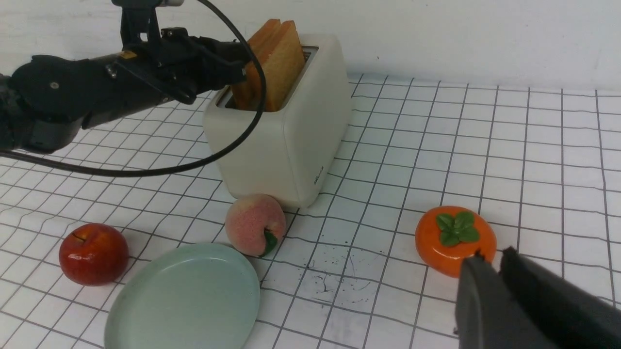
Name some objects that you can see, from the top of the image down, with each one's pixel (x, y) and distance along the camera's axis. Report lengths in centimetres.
white toaster: [287, 157]; 52.5 cm
pink peach: [254, 224]; 54.0 cm
orange tomato: [445, 236]; 48.2 cm
red apple: [92, 254]; 54.9 cm
light green plate: [201, 296]; 55.0 cm

